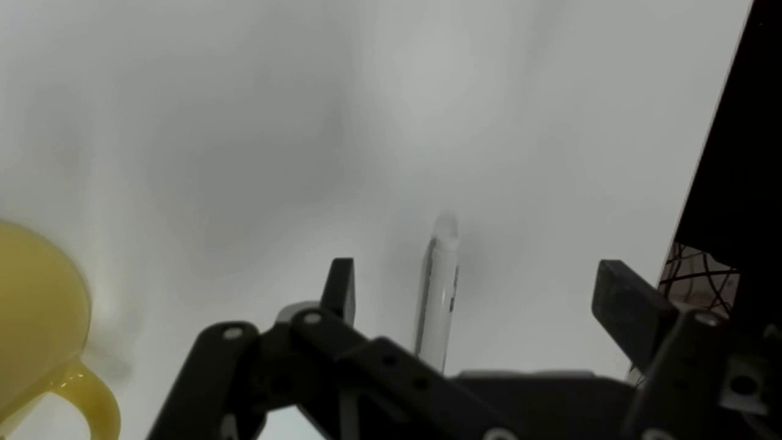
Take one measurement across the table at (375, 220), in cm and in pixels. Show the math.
Actual size ≈ 34.5 cm
Edges: (14, 220), (676, 220)
Size in pixels = 676 − 14 = 662 px
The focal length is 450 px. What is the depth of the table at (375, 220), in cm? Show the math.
Distance from the camera = focal length × actual size / size in pixels = 450 × 34.5 / 662 = 23.5 cm
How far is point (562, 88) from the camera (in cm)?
23.5
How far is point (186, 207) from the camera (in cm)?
21.6
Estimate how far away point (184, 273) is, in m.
0.222
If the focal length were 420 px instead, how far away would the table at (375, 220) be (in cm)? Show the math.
Distance from the camera = focal length × actual size / size in pixels = 420 × 34.5 / 662 = 21.9 cm
